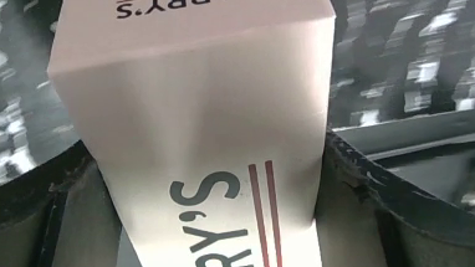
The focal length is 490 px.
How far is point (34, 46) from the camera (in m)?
0.219
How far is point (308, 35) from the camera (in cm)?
9.2
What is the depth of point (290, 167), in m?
0.115
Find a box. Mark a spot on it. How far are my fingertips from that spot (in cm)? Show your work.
Where the fingertips would meet: pixel (223, 134), depth ≈ 14.9 cm
Box: pixel (203, 129), depth ≈ 10.3 cm
Ahead = object depth − fingertip depth = 10.3 − 14.9 = -4.6 cm
Right of the fingertips ≈ -0.4 cm
Down from the fingertips ≈ -0.7 cm
Distance = √(ahead² + right² + down²) = √((-4.6)² + (-0.4)² + (-0.7)²) = 4.7 cm
